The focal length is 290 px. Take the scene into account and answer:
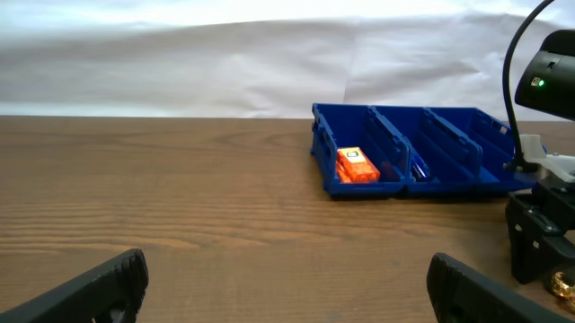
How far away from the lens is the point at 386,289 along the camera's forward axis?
0.28m

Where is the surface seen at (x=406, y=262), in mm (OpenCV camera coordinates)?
(136, 109, 314)

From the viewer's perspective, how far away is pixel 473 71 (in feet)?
2.00

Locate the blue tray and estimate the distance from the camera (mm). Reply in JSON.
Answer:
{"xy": [467, 183], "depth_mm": 389}

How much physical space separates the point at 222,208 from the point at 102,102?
1.292ft

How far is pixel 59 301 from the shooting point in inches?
2.59

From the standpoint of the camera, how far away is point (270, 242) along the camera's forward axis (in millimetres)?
329

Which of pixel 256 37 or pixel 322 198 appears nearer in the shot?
pixel 322 198

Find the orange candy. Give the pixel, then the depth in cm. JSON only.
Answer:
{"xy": [357, 166], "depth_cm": 39.1}

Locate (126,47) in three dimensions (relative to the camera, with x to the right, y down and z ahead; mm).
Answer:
(-285, -212, 531)

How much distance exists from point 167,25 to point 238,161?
0.925 feet

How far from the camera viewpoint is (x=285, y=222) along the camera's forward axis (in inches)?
14.13

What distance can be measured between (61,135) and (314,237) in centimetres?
48.3

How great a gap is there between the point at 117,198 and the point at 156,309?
18.1cm

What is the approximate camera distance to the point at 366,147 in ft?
1.57

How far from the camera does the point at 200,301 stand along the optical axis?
0.867 feet

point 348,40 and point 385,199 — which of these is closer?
point 385,199

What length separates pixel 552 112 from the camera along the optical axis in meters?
0.24

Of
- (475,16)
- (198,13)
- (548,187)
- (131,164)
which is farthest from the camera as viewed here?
(475,16)
